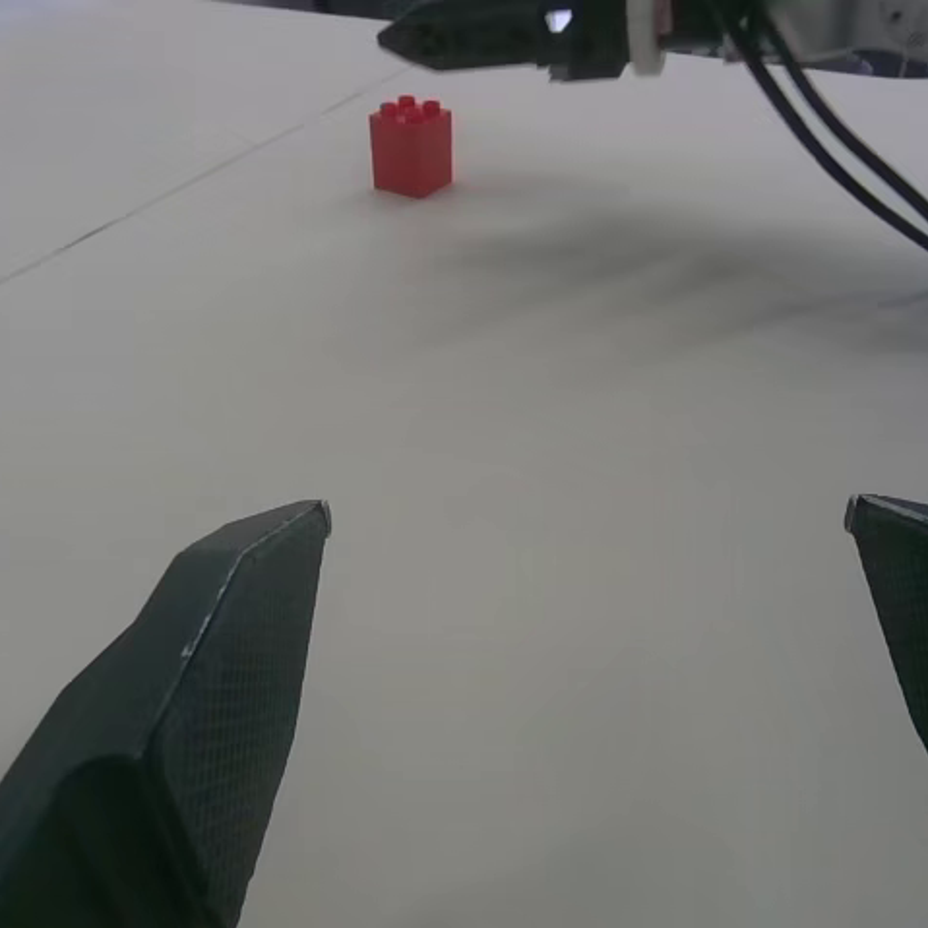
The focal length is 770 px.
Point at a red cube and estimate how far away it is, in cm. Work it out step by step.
Location: (413, 134)
Opposite edges: (410, 95), (410, 194)
Span in pixels = 194 - 95 = 99 px
Actual span ≈ 4.8 cm
Distance from the camera = focal length · actual span / span in pixels = 770 · 4.8 / 99 = 37.3 cm
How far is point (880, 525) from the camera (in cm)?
9.3
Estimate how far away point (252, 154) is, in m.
0.44
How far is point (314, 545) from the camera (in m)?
0.10
